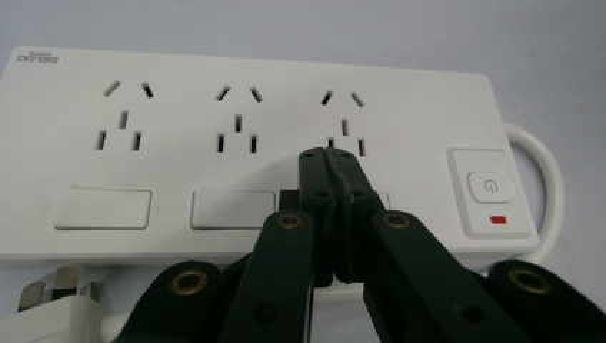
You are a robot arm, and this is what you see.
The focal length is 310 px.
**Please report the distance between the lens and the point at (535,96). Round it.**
About 7 inches

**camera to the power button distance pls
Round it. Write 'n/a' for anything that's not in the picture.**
About 5 inches

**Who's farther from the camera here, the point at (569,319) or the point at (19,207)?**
The point at (19,207)

